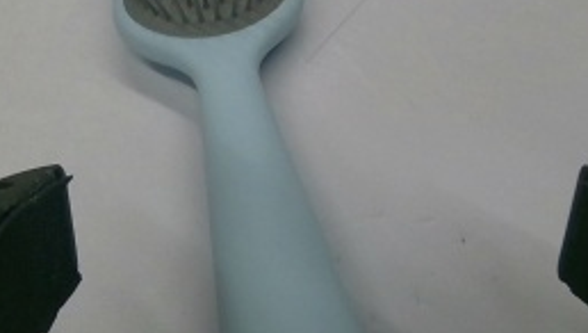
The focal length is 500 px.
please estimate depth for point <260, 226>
The camera is 0.116 m from point <260, 226>.
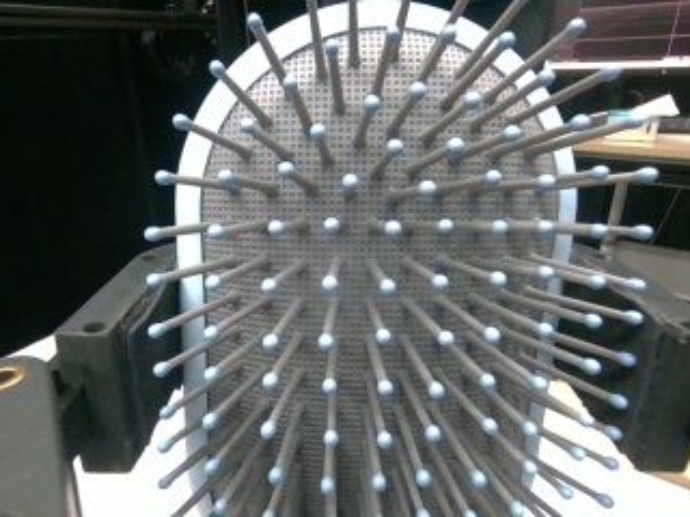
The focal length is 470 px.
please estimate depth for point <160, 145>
The camera is 1.302 m from point <160, 145>.
